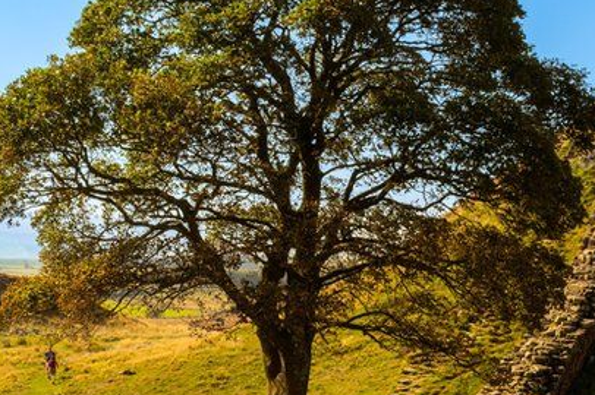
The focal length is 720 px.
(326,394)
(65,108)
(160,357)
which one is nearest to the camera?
(65,108)

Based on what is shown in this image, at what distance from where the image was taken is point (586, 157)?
45.3 m

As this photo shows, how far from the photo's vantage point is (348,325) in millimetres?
19201

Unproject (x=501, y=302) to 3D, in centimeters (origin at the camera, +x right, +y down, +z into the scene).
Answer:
(536, 272, 1868)

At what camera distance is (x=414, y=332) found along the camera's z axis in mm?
19650

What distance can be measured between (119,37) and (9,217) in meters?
5.15

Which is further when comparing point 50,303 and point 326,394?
point 326,394

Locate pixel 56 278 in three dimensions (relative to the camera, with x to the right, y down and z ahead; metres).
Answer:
(-5.92, 2.00, 18.32)

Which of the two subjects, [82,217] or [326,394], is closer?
[82,217]

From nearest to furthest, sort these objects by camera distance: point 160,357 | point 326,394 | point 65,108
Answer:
1. point 65,108
2. point 326,394
3. point 160,357

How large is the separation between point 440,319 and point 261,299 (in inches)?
216

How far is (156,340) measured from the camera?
53175 millimetres

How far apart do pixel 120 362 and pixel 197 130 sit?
1173 inches

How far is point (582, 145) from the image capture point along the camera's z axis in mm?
19644

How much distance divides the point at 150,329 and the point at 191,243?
158 ft

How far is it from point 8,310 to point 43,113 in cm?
534

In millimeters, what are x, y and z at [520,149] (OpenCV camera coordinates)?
(5508, -1178, 17498)

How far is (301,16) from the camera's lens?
1603 cm

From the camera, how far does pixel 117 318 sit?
2135 centimetres

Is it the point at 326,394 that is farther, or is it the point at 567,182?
the point at 326,394

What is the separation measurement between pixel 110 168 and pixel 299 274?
5260mm

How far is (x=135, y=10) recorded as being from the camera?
61.8ft

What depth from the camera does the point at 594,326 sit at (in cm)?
2839
